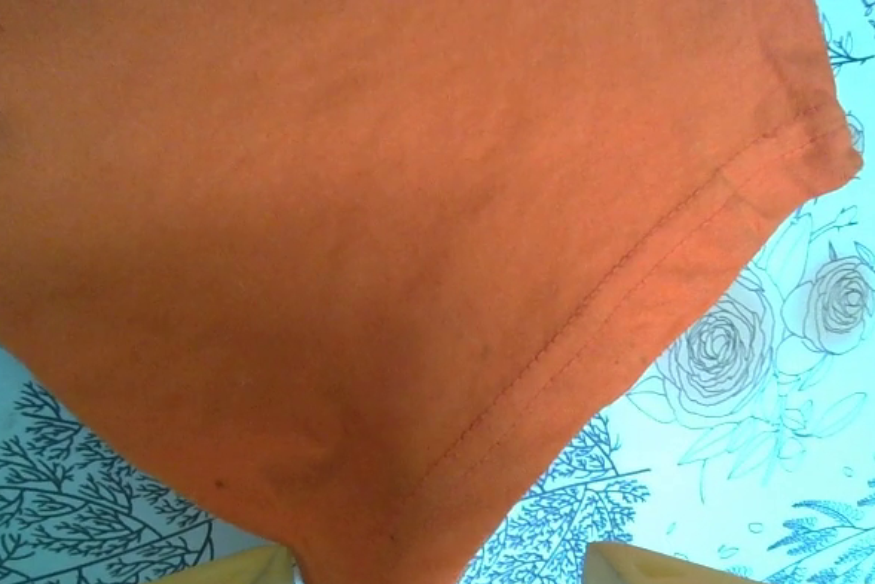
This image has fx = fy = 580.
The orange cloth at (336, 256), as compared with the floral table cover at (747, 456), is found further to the left in the image.
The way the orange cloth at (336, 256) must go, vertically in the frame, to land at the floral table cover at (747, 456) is down.
